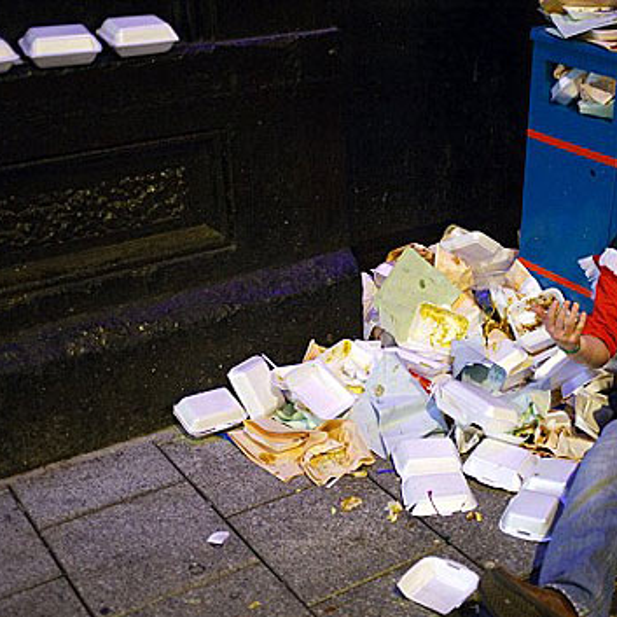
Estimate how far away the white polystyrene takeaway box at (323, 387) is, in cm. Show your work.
Opposite edges: (293, 367), (342, 415)
Real size ≈ 27.1 cm
Size in the image = √((342 − 293)² + (415 − 367)²) = 69 px
Focal length ≈ 1040 px
Distance = focal length × real size ÷ size in the image = 1040 × 27.1 ÷ 69 = 408.5 cm
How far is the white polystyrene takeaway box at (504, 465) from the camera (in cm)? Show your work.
Opposite edges: (470, 453), (529, 475)
Real size ≈ 23.1 cm
Size in the image = √((529 − 470)² + (475 − 453)²) = 63 px
Distance = focal length × real size ÷ size in the image = 1040 × 23.1 ÷ 63 = 381.3 cm
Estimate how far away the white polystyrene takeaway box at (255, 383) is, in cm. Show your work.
Opposite edges: (244, 360), (272, 414)
Real size ≈ 23.8 cm
Size in the image = √((272 − 244)² + (414 − 360)²) = 61 px
Distance = focal length × real size ÷ size in the image = 1040 × 23.8 ÷ 61 = 405.8 cm
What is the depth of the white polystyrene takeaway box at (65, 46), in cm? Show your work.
Opposite edges: (21, 49), (99, 41)
Real size ≈ 25.7 cm
Size in the image = √((99 − 21)² + (49 − 41)²) = 78 px
Distance = focal length × real size ÷ size in the image = 1040 × 25.7 ÷ 78 = 342.7 cm
